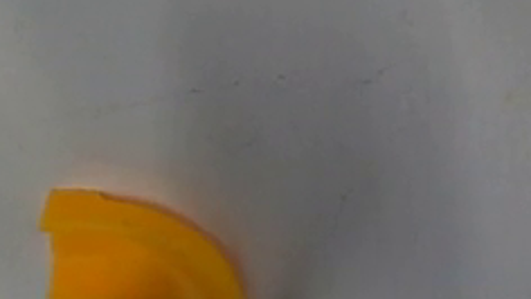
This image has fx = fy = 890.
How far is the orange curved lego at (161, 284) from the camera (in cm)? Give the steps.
True span: about 3.2 cm
Endpoints: (51, 278), (247, 289)
Span in the image = sqrt((247 - 51)^2 + (289 - 278)^2) = 196 px
Distance from the camera = focal length * true span / span in the image = 890 * 3.2 / 196 = 14.5 cm
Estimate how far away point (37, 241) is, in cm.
14.2
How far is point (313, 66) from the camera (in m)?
0.123
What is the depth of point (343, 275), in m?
0.145
